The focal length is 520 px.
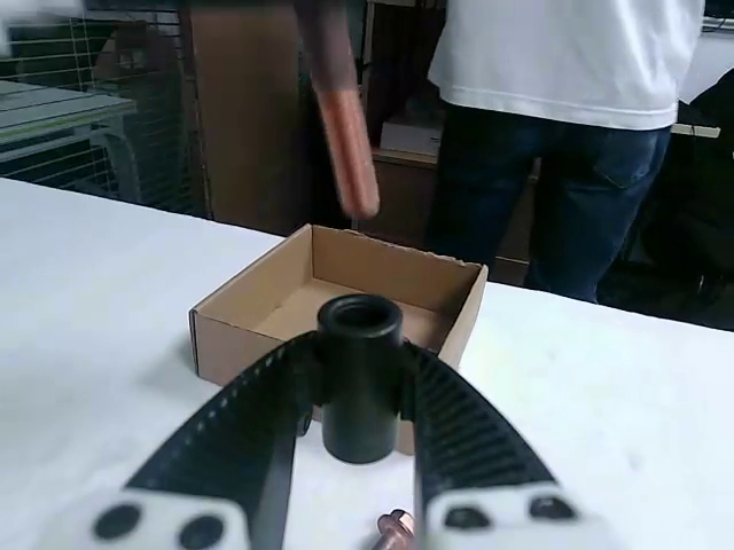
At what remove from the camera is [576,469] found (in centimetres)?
28.9

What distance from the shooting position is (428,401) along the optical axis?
0.108m

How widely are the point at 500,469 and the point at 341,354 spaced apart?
0.045 m

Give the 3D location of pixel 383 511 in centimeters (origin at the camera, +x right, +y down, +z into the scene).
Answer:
(0.4, 11.5, 25.3)

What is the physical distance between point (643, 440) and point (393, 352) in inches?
10.17

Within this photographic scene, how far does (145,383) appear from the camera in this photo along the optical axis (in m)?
0.316

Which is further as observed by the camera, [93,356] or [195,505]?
[93,356]

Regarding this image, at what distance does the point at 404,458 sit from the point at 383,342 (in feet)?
0.618

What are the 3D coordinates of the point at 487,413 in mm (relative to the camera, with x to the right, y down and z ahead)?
(22, 28, 104)

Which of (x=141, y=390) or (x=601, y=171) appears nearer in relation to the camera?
(x=141, y=390)

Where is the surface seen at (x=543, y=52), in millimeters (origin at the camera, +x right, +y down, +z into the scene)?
(215, -288, 668)

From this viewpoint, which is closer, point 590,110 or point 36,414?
point 36,414

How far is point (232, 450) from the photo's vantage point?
9.2 centimetres

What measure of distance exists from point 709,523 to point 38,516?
32.7 centimetres

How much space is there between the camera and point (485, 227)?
0.841 meters

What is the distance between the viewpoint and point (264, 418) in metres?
0.102

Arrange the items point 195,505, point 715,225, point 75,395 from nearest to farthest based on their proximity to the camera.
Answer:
point 195,505
point 75,395
point 715,225

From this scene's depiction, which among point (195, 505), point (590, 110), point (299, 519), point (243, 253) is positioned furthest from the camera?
point (590, 110)

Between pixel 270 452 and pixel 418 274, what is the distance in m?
0.338

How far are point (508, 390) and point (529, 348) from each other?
53 mm

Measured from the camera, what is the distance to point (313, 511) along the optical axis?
250mm

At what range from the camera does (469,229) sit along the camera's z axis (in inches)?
33.18

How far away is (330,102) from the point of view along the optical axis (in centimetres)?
11.2
